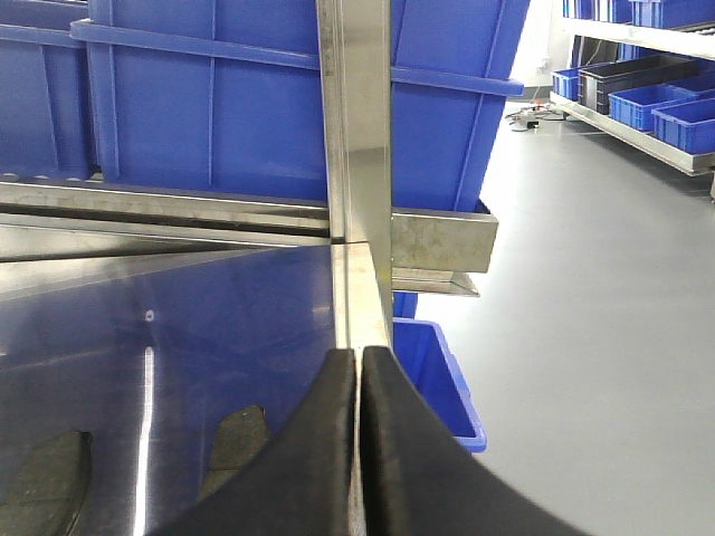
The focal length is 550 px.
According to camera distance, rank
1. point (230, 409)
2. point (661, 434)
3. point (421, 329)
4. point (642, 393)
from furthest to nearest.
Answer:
point (642, 393)
point (661, 434)
point (421, 329)
point (230, 409)

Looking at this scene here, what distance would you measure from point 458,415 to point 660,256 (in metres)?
1.740

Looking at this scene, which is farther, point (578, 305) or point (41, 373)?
point (578, 305)

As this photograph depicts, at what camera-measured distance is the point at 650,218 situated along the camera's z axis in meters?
2.637

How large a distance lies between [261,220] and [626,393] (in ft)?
4.506

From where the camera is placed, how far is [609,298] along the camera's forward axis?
6.685 feet

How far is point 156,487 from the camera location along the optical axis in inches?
11.64

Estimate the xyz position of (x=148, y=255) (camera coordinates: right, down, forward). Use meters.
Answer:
(-0.212, 0.004, 0.557)

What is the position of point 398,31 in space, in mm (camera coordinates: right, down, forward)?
(41, -227, 574)

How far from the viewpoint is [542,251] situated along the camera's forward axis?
7.832ft

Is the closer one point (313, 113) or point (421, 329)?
point (313, 113)

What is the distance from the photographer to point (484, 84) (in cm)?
59.3

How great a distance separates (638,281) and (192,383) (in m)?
2.123

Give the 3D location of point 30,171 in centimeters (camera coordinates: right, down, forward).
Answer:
(-38.6, -9.4, 65.4)

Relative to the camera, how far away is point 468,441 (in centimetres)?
89.0

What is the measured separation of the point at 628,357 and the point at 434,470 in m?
1.875

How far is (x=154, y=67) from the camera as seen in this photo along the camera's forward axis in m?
0.571

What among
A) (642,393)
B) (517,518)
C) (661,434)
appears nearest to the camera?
(517,518)

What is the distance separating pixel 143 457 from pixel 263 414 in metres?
0.069

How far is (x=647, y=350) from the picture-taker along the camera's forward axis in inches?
69.28

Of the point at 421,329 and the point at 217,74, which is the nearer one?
the point at 217,74

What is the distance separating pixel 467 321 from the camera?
192.7 cm

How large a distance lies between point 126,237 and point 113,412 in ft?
0.831
